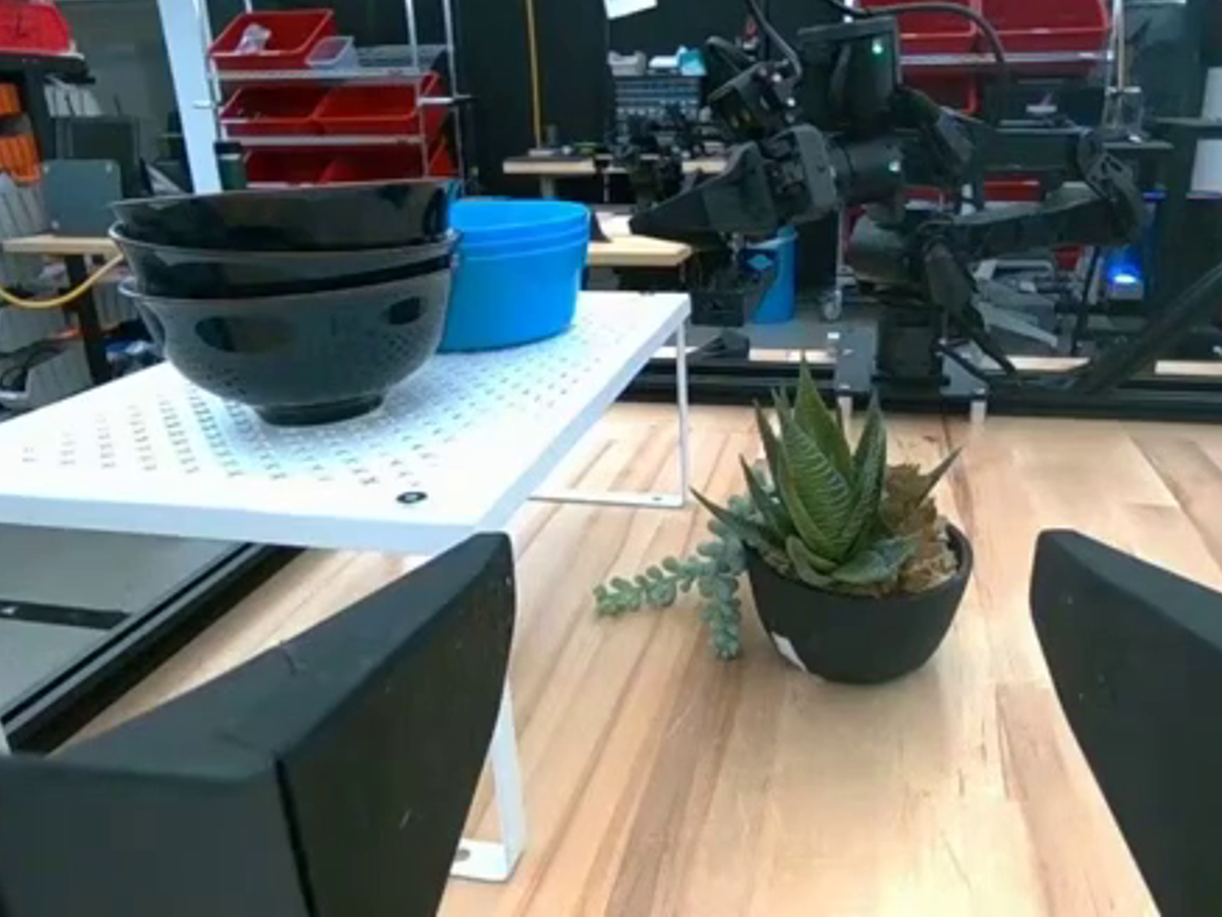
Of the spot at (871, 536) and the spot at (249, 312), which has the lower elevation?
It's the spot at (871, 536).

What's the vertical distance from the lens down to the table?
The camera is at 0.259 meters.

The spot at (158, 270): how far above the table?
It's 0.208 meters up.

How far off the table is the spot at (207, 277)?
Its height is 0.206 meters.

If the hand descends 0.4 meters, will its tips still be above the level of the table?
No

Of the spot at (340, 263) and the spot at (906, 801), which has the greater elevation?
It's the spot at (340, 263).

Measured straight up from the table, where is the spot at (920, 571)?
It's 0.067 meters up.

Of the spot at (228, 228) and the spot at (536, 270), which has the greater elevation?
It's the spot at (228, 228).

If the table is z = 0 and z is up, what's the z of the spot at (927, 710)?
Its height is 0.000 meters.

